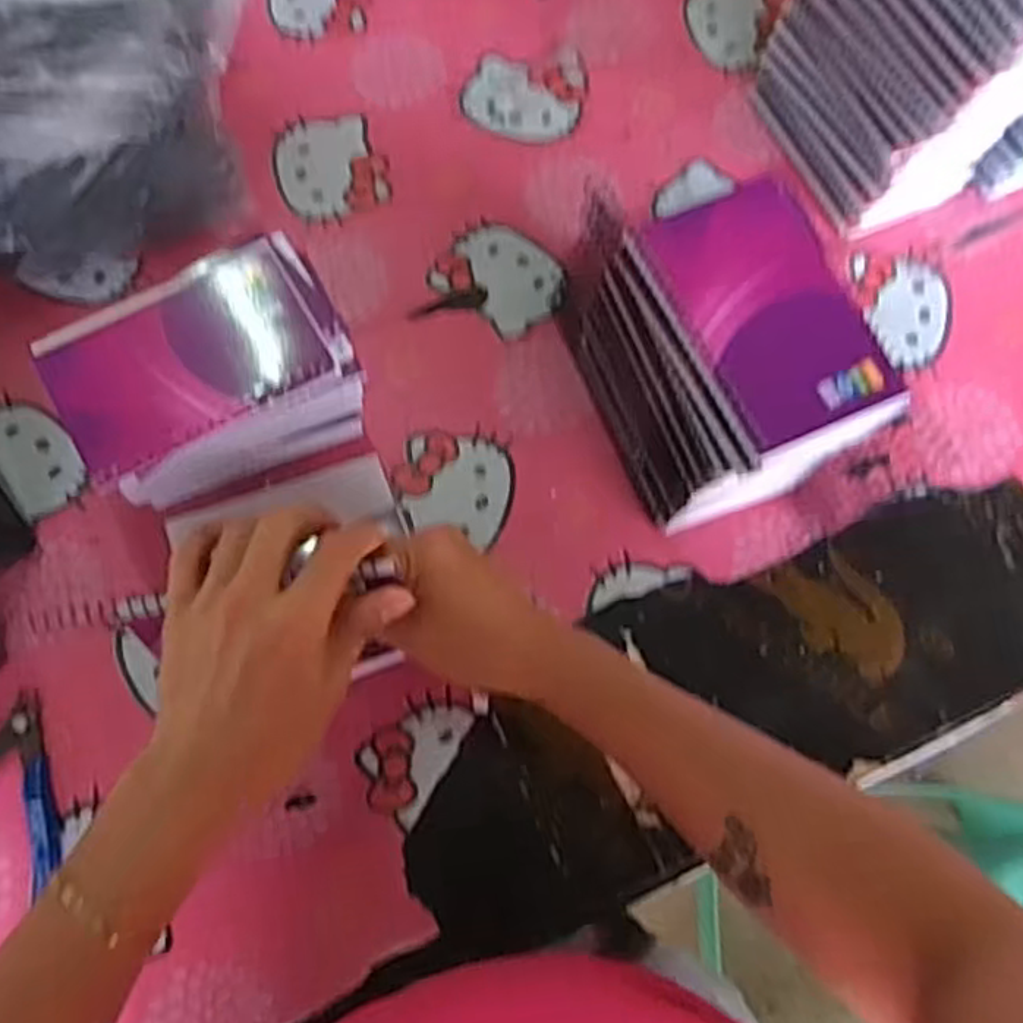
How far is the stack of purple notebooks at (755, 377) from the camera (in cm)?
51.1
